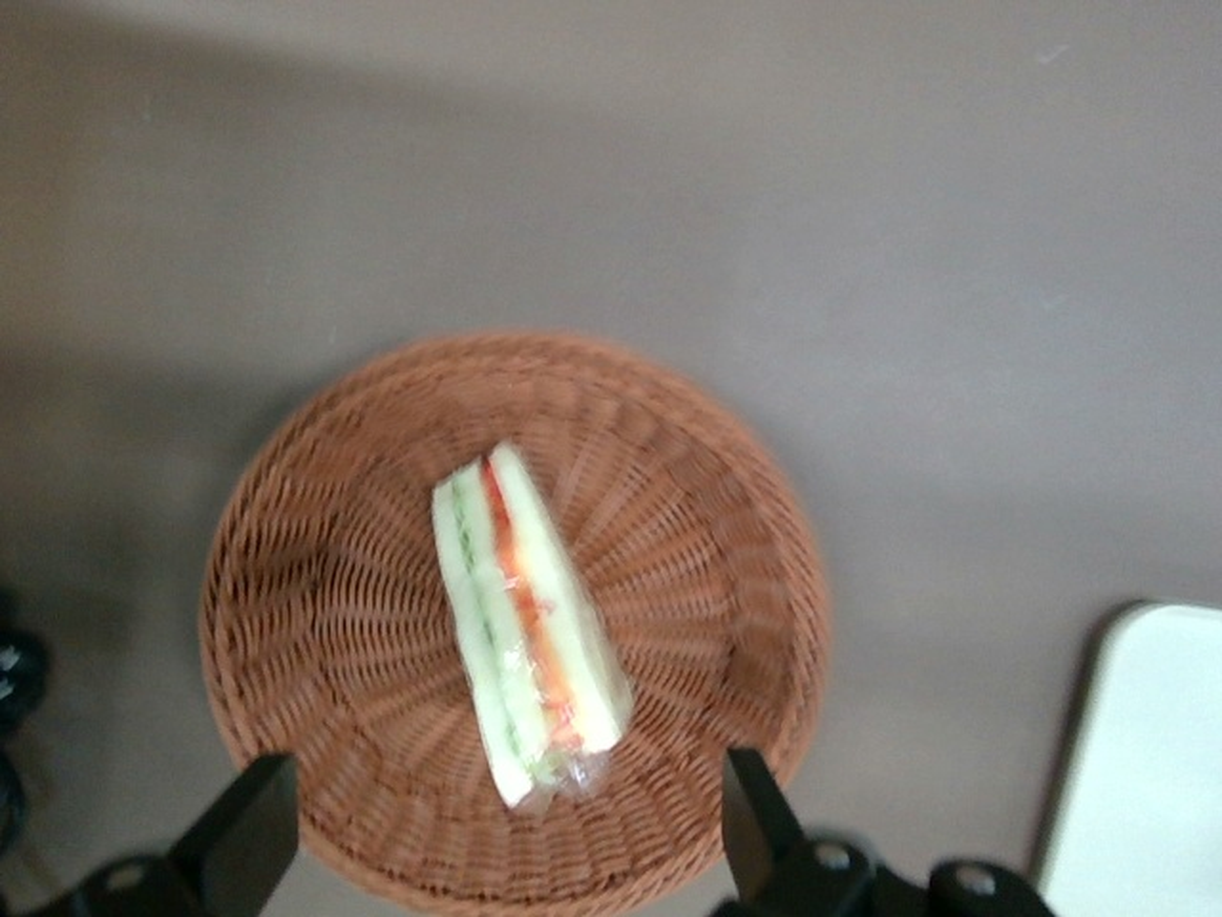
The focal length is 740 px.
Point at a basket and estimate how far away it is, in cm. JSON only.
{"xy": [304, 591], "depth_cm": 37.2}
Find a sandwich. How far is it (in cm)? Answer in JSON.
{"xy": [526, 619], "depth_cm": 29.2}
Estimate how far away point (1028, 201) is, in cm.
37.8
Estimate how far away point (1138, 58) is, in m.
0.37
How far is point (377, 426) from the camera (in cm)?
35.0
